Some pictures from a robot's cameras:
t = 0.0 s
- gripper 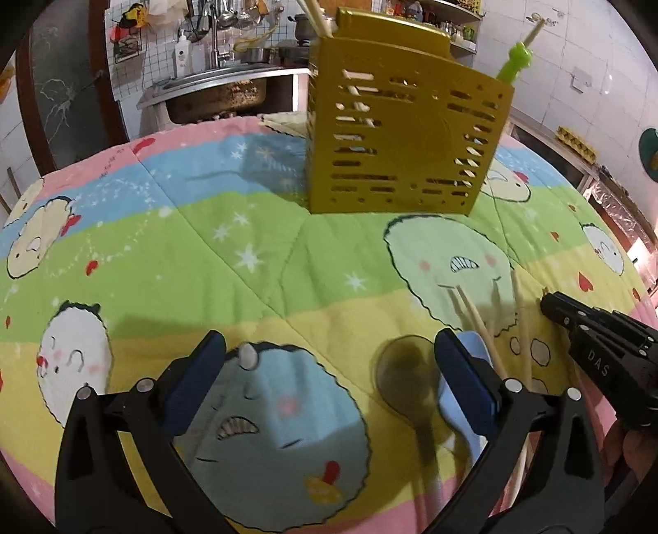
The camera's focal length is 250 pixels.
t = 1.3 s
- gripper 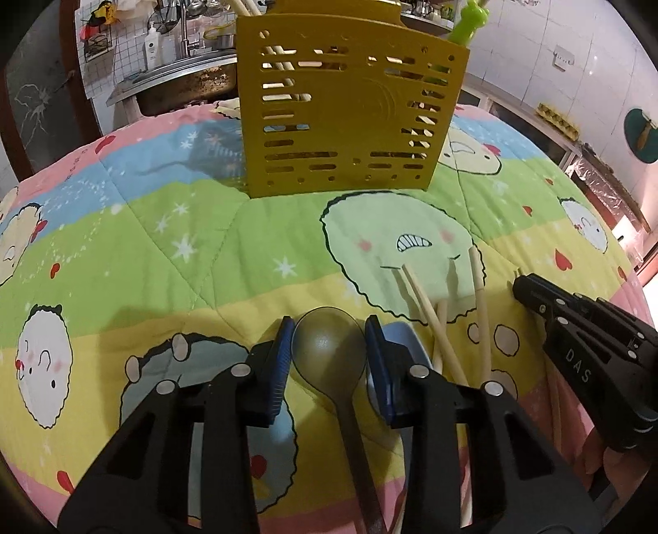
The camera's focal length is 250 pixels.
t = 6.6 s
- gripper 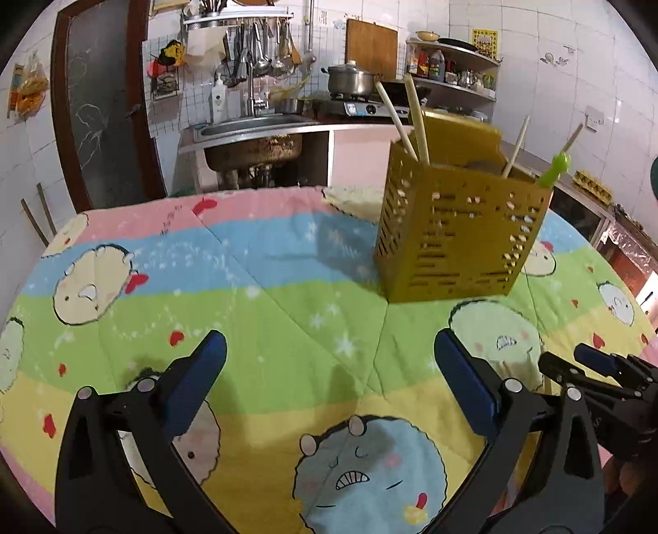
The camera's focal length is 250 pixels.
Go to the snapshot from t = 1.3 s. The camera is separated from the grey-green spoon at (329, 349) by eleven centimetres.
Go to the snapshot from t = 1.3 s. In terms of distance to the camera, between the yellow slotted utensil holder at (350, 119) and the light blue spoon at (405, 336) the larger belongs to the yellow slotted utensil holder.
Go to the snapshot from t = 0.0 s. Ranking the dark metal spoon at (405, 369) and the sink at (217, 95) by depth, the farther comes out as the sink.
